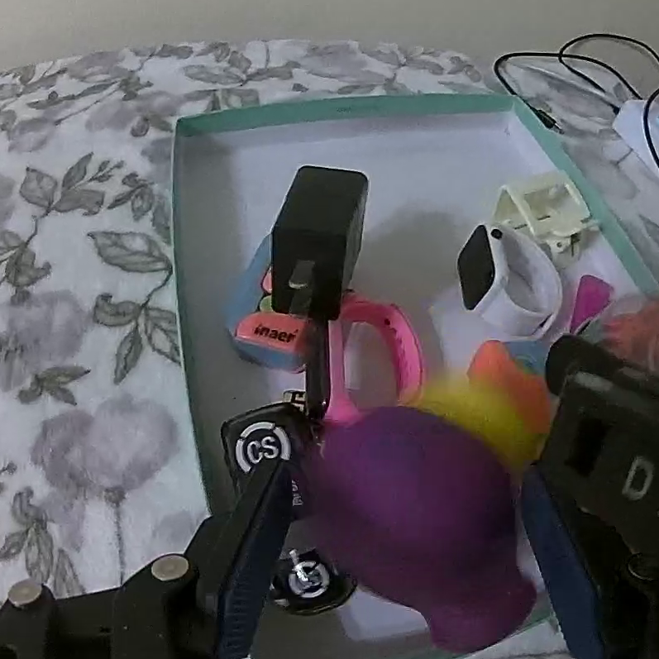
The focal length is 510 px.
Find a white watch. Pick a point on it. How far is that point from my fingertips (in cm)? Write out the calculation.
Where the fingertips would meet: pixel (401, 473), depth ~ 13.1 cm
White watch: pixel (508, 277), depth ~ 22.3 cm
Forward = object depth - fingertip depth = 22.3 - 13.1 = 9.2 cm
Right of the fingertips ~ 4.7 cm
Down from the fingertips ~ -6.3 cm
Distance = sqrt(forward**2 + right**2 + down**2) = sqrt(9.2**2 + 4.7**2 + (-6.3)**2) = 12.1 cm
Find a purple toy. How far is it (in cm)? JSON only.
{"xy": [402, 516], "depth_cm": 9.4}
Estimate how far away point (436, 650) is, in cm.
16.2
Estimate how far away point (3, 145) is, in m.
0.269
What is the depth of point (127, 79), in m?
0.326
